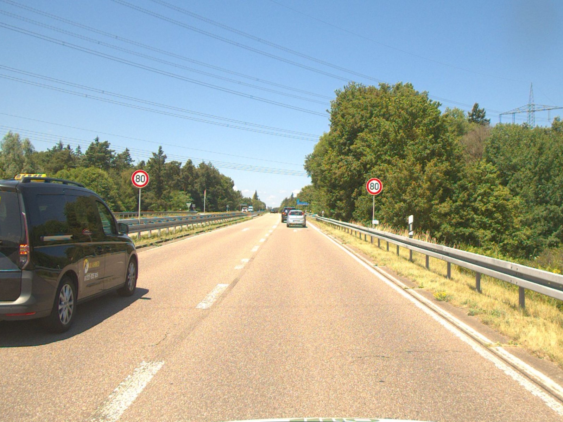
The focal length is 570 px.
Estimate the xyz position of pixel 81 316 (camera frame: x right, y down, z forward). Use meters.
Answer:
(-2.82, 1.42, 8.16)

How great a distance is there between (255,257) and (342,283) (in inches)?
276

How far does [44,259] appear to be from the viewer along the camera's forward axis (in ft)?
20.7

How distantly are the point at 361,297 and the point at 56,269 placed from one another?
211 inches

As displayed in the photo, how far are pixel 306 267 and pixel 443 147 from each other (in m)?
29.9

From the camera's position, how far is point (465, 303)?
910cm

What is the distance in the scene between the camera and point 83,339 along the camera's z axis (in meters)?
6.77

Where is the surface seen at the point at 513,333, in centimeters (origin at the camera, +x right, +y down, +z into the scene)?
(288, 145, 696)

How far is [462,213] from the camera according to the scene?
1636 inches

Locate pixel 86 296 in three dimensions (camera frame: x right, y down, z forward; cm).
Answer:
(-257, 108, 761)

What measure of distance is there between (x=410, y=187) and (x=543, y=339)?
2899 cm

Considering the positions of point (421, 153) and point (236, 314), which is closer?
point (236, 314)

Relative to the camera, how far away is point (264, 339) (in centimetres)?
678

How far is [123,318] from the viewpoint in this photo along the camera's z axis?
315 inches

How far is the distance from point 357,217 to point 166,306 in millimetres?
36277

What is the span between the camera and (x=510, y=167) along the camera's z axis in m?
64.4

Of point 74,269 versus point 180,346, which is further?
point 74,269

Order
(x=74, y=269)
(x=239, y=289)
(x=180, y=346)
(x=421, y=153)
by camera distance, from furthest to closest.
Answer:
1. (x=421, y=153)
2. (x=239, y=289)
3. (x=74, y=269)
4. (x=180, y=346)

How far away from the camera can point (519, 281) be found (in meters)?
8.34

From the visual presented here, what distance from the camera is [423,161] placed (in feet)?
137

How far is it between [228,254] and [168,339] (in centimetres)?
1239

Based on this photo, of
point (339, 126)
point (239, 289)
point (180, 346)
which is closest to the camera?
point (180, 346)
